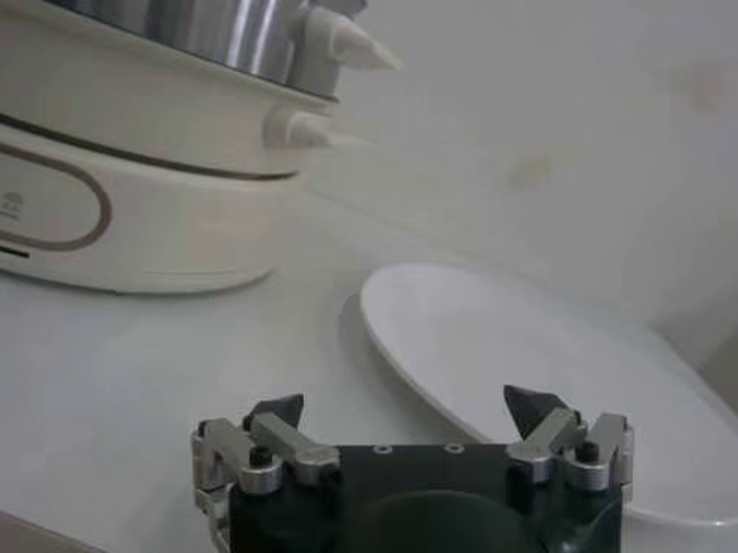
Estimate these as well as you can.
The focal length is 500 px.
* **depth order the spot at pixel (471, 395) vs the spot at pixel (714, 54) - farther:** The spot at pixel (714, 54).
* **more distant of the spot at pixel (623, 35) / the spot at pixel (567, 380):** The spot at pixel (623, 35).
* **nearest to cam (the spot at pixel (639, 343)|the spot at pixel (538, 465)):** The spot at pixel (538, 465).
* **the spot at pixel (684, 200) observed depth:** 66.6 cm.
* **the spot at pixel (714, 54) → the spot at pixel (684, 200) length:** 18.4 cm.
